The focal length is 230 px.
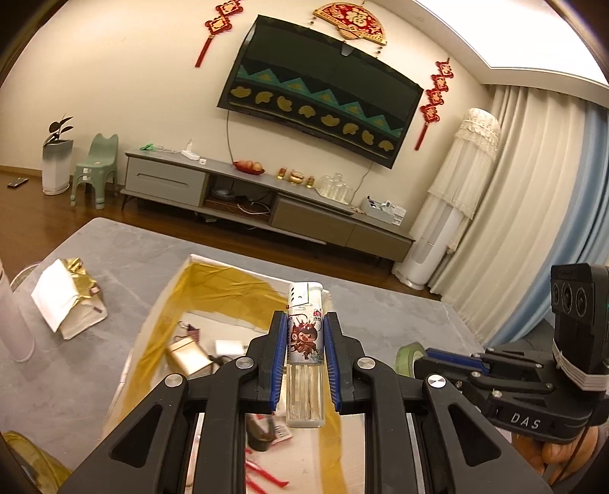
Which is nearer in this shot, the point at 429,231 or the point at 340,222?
the point at 340,222

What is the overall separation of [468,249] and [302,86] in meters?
1.887

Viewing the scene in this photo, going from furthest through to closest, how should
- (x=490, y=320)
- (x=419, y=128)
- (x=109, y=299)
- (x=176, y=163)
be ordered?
(x=419, y=128)
(x=490, y=320)
(x=176, y=163)
(x=109, y=299)

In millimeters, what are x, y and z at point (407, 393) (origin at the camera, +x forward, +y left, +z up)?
(66, -36, -47)

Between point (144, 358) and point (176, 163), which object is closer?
point (144, 358)

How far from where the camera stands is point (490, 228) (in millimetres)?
1522

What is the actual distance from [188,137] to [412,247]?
2.032 meters

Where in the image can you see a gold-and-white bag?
(69, 304)

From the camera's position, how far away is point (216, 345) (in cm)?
31.1

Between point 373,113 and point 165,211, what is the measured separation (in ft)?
5.703

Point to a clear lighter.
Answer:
(306,341)

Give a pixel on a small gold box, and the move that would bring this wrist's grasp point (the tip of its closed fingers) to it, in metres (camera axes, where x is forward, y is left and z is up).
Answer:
(188, 355), offset (0.121, 0.146, -0.088)

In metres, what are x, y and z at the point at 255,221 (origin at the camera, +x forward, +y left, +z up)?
(1.534, 0.328, 0.245)

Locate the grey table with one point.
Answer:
(94, 258)

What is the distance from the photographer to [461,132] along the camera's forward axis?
1.445 meters

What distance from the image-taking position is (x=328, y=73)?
49.72 inches

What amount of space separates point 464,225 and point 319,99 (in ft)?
5.117

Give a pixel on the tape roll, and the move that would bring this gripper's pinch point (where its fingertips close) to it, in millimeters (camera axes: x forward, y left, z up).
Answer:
[407, 355], offset (5, -68, -30)

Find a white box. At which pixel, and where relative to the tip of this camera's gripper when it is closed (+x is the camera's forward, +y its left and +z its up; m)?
(192, 266), offset (0.183, 0.163, 0.022)

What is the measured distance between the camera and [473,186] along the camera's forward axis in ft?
4.875

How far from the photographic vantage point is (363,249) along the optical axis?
69.44 inches

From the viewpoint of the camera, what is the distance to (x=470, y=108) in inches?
61.24

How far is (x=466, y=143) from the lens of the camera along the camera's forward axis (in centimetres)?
142.3
